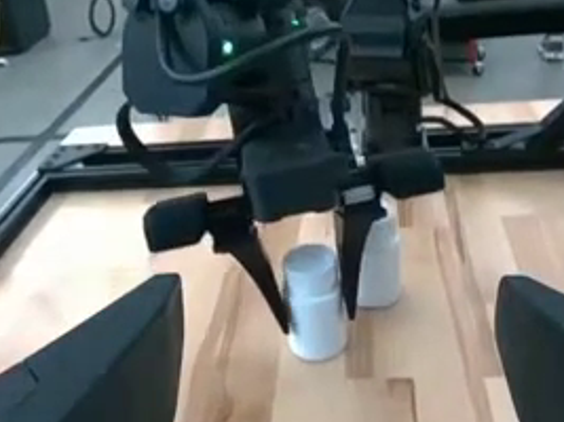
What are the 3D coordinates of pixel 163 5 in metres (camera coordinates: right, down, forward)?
(-0.060, -0.104, 0.340)

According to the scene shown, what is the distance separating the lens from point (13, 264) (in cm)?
60.2

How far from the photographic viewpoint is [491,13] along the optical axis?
97.2cm

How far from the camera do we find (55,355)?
7.6cm

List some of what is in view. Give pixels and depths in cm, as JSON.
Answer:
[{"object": "standing pill bottle", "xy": [317, 300], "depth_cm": 44.5}]

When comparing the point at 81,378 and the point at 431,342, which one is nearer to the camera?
the point at 81,378

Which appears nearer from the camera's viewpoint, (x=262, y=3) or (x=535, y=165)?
(x=262, y=3)

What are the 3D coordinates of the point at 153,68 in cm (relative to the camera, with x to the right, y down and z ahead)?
(-6.7, -7.4, 35.1)

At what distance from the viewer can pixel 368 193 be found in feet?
1.41

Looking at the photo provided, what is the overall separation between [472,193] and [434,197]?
0.119 feet

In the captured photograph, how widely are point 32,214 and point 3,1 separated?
3494mm

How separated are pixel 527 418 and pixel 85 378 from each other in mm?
61

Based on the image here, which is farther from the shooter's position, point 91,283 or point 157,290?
point 91,283

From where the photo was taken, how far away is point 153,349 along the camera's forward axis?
0.09m

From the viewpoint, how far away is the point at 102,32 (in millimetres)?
4119

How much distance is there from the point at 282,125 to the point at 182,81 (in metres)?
0.08

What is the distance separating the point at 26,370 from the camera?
7.3 cm

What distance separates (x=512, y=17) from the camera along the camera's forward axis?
38.28 inches
